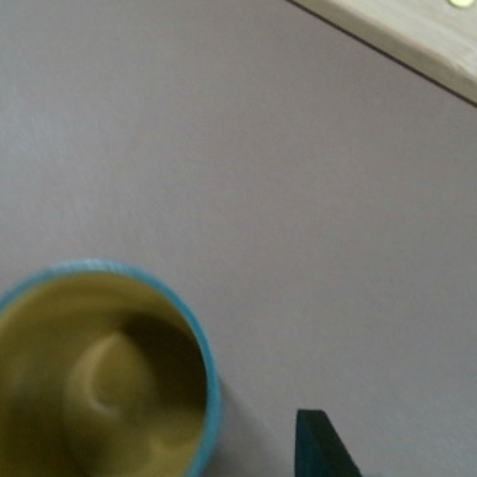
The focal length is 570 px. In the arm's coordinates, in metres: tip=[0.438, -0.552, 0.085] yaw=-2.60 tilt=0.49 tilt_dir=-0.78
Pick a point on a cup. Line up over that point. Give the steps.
Cup: pixel (89, 389)
Going straight down, the gripper lands at: (172, 447)
Offset right in the image: about -0.038 m
Offset up in the image: about 0.025 m
Image right, in the arm's axes = (cos(yaw), sin(yaw)) = (cos(-2.60), sin(-2.60)) = (-0.857, -0.516)
Image up, in the arm's axes = (-sin(yaw), cos(yaw)) = (0.516, -0.857)
Move = offset right * image right + offset up * image up = -0.038 * (-0.857, -0.516) + 0.025 * (0.516, -0.857) = (0.045, -0.002) m
New position = tip + move = (0.438, -0.552) + (0.045, -0.002) = (0.483, -0.554) m
Distance to move = sqrt(0.045^2 + (-0.002)^2) = 0.045 m
Lined up before the move (within 0.02 m)? 0.045 >= 0.02, so no
